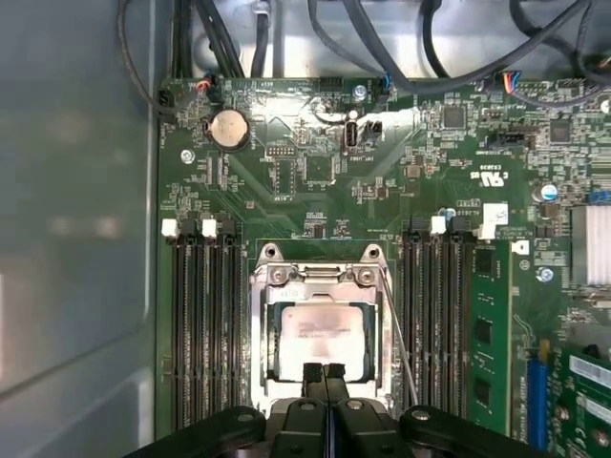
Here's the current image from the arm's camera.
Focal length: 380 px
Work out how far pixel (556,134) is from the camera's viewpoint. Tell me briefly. Pixel (556,134) appears at a camera distance of 20.4 cm.
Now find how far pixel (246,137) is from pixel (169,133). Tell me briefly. The 3D distance between pixel (169,133) and pixel (246,137) comes to 4.4 cm.
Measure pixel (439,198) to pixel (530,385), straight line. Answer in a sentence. The vector from pixel (439,198) to pixel (530,385) has a length of 11.1 cm.
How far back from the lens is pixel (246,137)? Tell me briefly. In camera coordinates, pixel (246,137) has a depth of 20.6 cm.
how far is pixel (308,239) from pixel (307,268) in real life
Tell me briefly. Between pixel (307,268) and pixel (308,239), the distance is 1.7 cm.
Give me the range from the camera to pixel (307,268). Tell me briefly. Measured from the camera, pixel (307,268) is 20.0 cm away.
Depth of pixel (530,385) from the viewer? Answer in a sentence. The distance from the camera to pixel (530,385) comes out to 20.0 cm.
